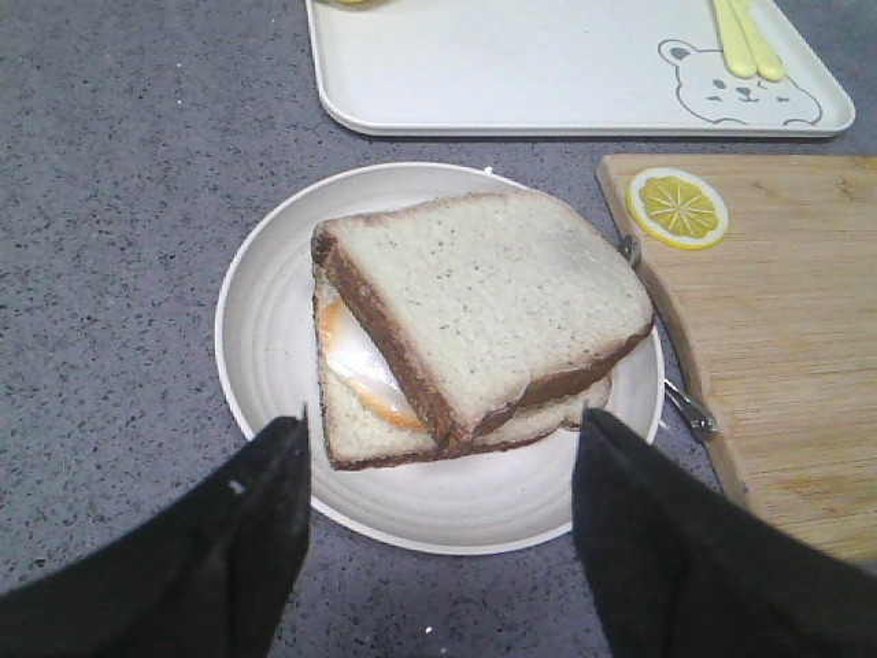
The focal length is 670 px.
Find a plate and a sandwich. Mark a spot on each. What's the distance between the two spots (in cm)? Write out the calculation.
Plate: at (500, 501), depth ≈ 28.0 cm
Sandwich: at (491, 309), depth ≈ 27.5 cm
Gap in the image plane ≈ 8.0 cm
Depth gap = 28.0 - 27.5 = 0.5 cm
Straight-line distance = √(gap in the image plane² + depth gap²) = √(8.0² + 0.5²) = 8.0 cm
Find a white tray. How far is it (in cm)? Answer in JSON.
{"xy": [406, 67], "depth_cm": 43.7}
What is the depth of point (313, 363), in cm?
30.2
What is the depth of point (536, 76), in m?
0.457
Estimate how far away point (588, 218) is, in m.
0.391
